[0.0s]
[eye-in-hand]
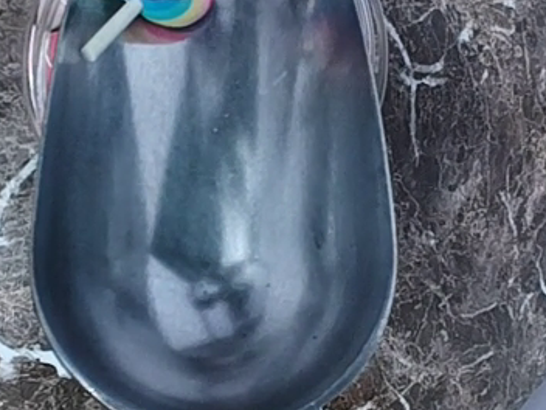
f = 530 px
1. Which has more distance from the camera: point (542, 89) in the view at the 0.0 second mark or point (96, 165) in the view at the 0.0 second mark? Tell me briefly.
Farther: point (542, 89) in the view at the 0.0 second mark
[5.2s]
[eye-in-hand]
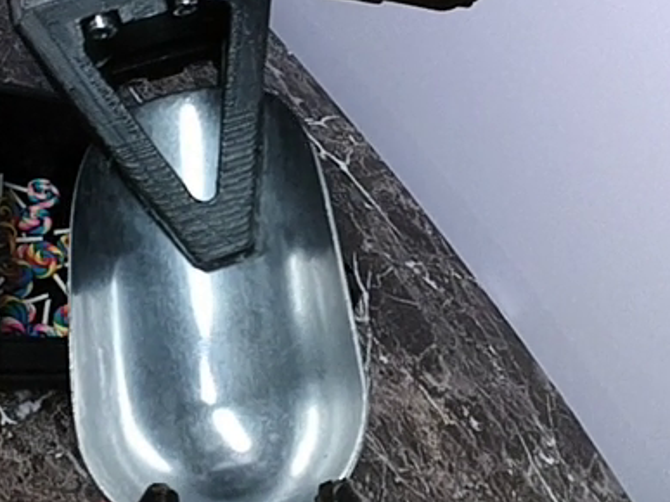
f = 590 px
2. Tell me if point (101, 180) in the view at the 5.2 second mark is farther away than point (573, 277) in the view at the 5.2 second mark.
no
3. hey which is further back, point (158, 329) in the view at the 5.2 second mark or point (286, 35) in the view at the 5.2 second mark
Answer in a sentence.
Point (286, 35) in the view at the 5.2 second mark is the more distant one.
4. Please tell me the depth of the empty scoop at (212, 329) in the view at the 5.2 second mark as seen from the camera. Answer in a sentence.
The depth is 0.136 m.
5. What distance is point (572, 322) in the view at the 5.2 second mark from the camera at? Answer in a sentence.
I'd say 0.647 m.
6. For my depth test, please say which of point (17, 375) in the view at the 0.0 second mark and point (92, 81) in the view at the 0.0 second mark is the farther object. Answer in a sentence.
Point (17, 375) in the view at the 0.0 second mark is more distant.
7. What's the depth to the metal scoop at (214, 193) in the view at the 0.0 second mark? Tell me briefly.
Estimated at 0.094 m.
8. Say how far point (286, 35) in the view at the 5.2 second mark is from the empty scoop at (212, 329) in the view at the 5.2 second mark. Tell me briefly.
0.757 m
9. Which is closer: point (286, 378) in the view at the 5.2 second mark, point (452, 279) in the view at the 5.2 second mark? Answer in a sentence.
Point (286, 378) in the view at the 5.2 second mark is nearer the lens.
